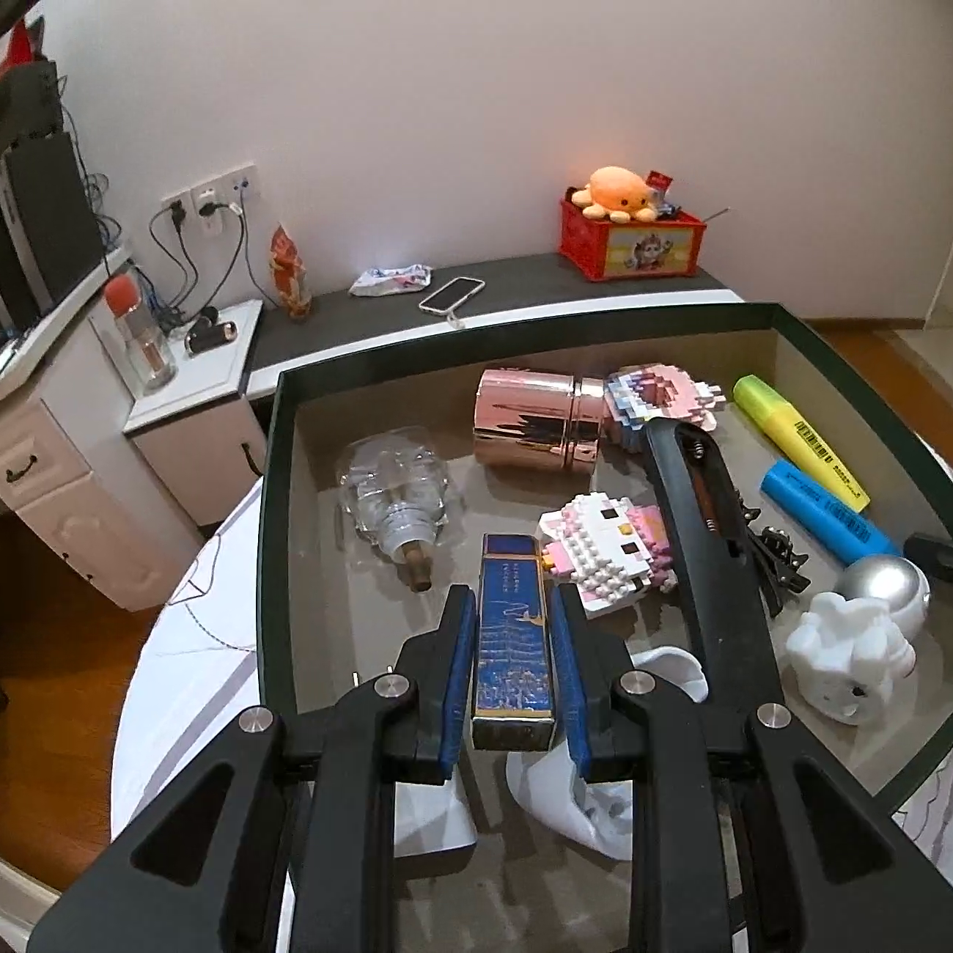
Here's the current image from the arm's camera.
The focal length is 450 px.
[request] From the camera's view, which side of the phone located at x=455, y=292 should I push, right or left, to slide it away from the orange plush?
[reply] right
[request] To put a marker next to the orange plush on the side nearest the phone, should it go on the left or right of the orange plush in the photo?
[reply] left
